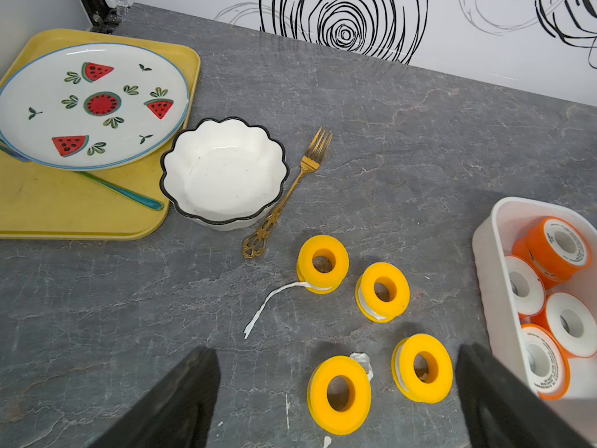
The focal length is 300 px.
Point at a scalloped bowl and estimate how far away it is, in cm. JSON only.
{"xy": [225, 168], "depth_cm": 38.4}
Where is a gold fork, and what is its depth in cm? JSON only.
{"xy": [310, 162], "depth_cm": 42.6}
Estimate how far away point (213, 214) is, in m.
0.350
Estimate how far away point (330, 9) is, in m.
0.552
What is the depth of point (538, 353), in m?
0.340
